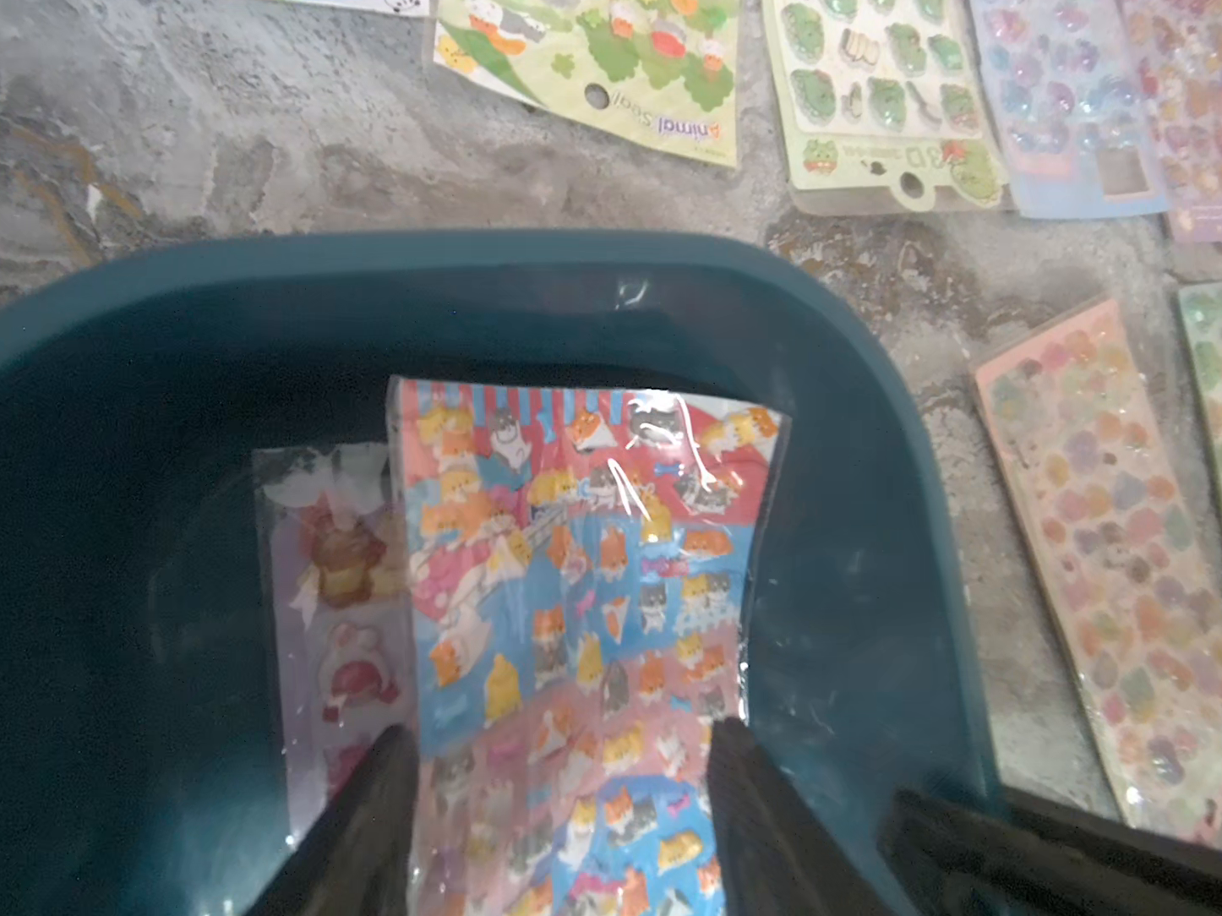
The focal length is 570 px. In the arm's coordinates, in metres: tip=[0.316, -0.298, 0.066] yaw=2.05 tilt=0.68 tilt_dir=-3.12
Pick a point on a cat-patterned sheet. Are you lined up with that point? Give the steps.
Cat-patterned sheet: at (581, 503)
Spot straight below the gripper: (497, 668)
Offset right in the image ≈ 0.012 m
Offset up in the image ≈ 0.038 m
Image right, in the arm's axes = (cos(yaw), sin(yaw)) = (cos(2.05), sin(2.05)) = (-0.461, 0.887)
Image up, in the arm's axes = (-sin(yaw), cos(yaw)) = (-0.887, -0.461)
Move = offset right × image right + offset up × image up = 0.012 × (-0.461, 0.887) + 0.038 × (-0.887, -0.461) = (-0.039, -0.007) m
New position = tip + move = (0.316, -0.298) + (-0.039, -0.007) = (0.277, -0.305) m
Length of the move = √((-0.039)² + (-0.007)²) = 0.040 m
Lined up (within 0.02 m)? 0.040 ≥ 0.02, so no
